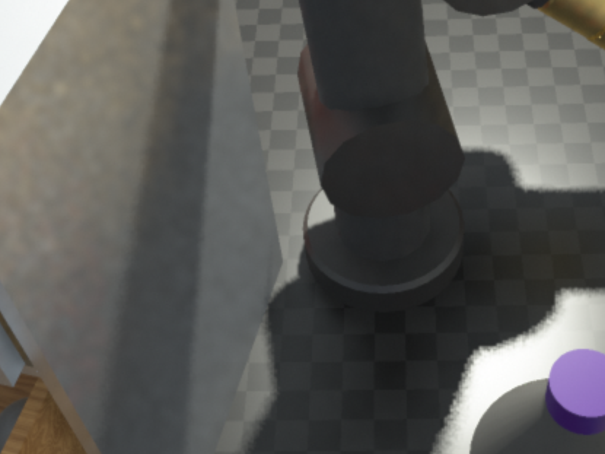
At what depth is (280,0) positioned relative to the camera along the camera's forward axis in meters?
1.02

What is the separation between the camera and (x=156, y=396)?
0.60m

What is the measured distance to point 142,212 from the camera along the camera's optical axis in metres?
0.53

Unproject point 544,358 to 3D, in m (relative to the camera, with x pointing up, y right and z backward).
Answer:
(-0.099, 0.182, -0.751)

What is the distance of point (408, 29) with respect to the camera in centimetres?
60.0

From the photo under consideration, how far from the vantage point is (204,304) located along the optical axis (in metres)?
0.65

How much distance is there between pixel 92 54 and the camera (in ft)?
1.46

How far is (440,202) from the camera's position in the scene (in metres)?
0.80

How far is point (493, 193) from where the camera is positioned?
0.85 meters

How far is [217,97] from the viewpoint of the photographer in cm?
60.9
